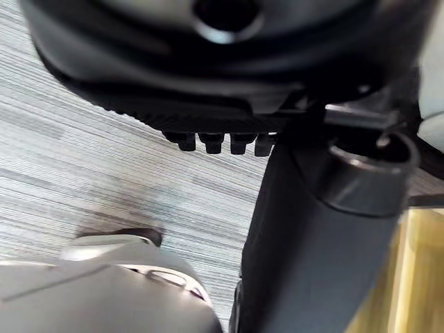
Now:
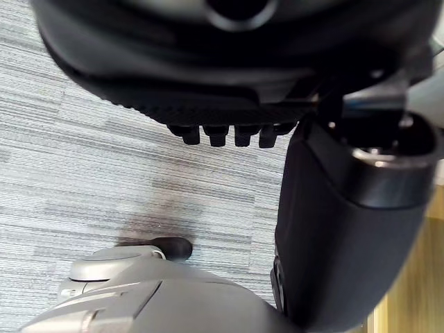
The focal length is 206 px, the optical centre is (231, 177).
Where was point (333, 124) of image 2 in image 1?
moved
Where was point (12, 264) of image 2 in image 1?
[52, 241]
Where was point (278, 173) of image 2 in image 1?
hidden
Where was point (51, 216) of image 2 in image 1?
[96, 198]
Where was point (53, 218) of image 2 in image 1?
[97, 201]
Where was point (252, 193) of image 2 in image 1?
hidden
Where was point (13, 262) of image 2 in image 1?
[54, 239]
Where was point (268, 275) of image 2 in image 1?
hidden
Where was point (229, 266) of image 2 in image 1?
hidden
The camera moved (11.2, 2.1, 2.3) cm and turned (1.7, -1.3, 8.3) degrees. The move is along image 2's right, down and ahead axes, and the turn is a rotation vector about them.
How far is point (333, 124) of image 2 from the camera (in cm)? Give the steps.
In image 1: it moved, so can't triangulate
Depth ≈ 4.9 cm
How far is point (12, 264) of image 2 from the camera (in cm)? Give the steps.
In image 1: (52, 241)
Lens distortion: too large to triangulate
Depth ≈ 42.9 cm
